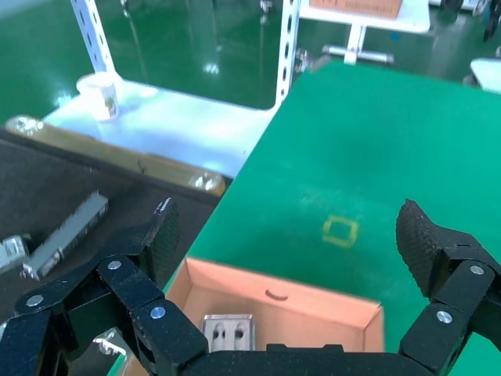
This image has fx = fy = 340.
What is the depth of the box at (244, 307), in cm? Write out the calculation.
True size: about 19.9 cm
Opposite edges: (169, 289), (383, 342)
Size in the image = sqrt((383 - 169)^2 + (342 - 289)^2) = 220 px
Depth = focal length * true size / size in the image = 340 * 19.9 / 220 = 30.8 cm
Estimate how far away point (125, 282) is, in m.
0.098
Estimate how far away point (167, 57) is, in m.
2.372
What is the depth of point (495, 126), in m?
0.567
